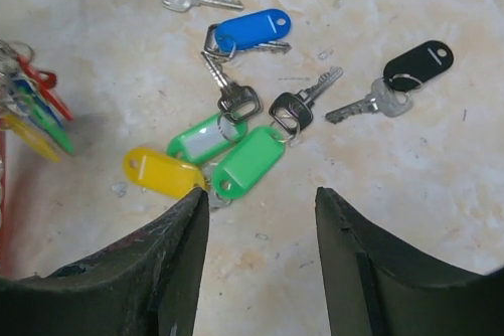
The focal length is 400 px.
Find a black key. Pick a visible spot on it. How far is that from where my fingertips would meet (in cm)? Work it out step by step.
Where the fingertips would meet: pixel (264, 195), depth ≈ 14.9 cm
Black key: pixel (405, 73), depth ≈ 23.6 cm
Forward = object depth − fingertip depth = 23.6 − 14.9 = 8.7 cm
Right of the fingertips ≈ 8.2 cm
Down from the fingertips ≈ -6.1 cm
Distance = √(forward² + right² + down²) = √(8.7² + 8.2² + (-6.1)²) = 13.4 cm
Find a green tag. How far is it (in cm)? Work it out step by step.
Location: (253, 158)
Opposite edges: (217, 193), (278, 132)
Apparent size = √((278 − 217)² + (193 − 132)²) = 86 px
Real size ≈ 4.9 cm
Distance from the camera = focal length × real size ÷ apparent size = 400 × 4.9 ÷ 86 = 22.8 cm
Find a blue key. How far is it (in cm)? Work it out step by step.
Location: (244, 32)
Opposite edges: (216, 40), (290, 18)
Apparent size = √((290 − 216)² + (40 − 18)²) = 77 px
Real size ≈ 4.8 cm
Distance from the camera = focal length × real size ÷ apparent size = 400 × 4.8 ÷ 77 = 24.9 cm
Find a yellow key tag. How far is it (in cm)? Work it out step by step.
Location: (159, 173)
Opposite edges: (159, 191), (171, 157)
Apparent size = √((171 − 159)² + (191 − 157)²) = 36 px
Real size ≈ 2.0 cm
Distance from the camera = focal length × real size ÷ apparent size = 400 × 2.0 ÷ 36 = 22.2 cm
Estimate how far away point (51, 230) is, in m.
0.217
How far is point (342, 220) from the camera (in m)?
0.105
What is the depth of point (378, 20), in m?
0.252
